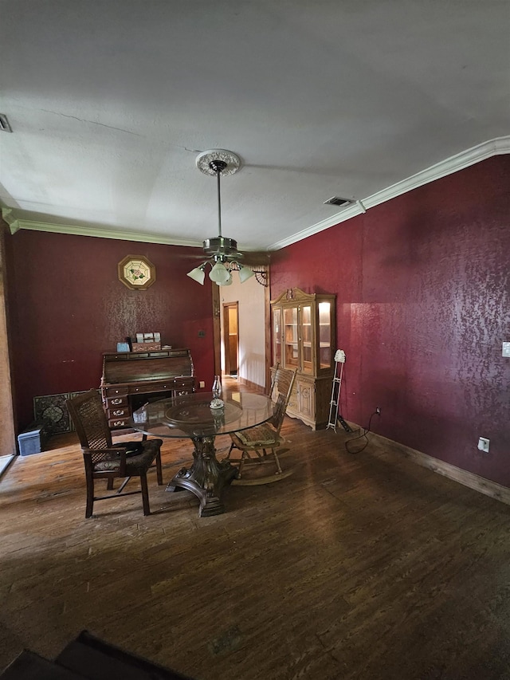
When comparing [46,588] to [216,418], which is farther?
[216,418]

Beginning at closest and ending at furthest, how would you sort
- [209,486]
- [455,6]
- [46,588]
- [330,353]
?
1. [455,6]
2. [46,588]
3. [209,486]
4. [330,353]

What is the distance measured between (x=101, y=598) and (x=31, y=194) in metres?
3.56

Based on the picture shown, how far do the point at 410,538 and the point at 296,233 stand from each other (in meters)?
3.93

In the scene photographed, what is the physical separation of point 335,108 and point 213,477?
111 inches

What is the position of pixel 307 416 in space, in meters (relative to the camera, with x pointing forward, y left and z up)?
(3.92, -0.72, -1.05)

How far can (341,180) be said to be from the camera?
279 centimetres

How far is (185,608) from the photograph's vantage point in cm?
149

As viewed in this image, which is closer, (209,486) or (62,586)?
(62,586)

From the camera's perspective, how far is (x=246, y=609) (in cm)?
148

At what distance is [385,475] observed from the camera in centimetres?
267

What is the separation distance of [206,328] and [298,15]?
4086 mm

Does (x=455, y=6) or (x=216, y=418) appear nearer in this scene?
(x=455, y=6)

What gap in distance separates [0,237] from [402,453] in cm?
492

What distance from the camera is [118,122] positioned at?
1905 millimetres

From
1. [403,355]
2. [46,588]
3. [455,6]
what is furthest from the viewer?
[403,355]

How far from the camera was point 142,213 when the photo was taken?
3.54 meters

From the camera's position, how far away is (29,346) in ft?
12.6

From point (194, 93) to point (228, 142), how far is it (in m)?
0.49

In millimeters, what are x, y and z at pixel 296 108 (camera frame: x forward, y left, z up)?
(1808, -259, 1464)

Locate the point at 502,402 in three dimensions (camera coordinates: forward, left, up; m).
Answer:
(2.31, -1.99, -0.50)

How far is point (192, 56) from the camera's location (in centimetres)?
144

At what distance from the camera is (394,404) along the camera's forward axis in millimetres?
3164
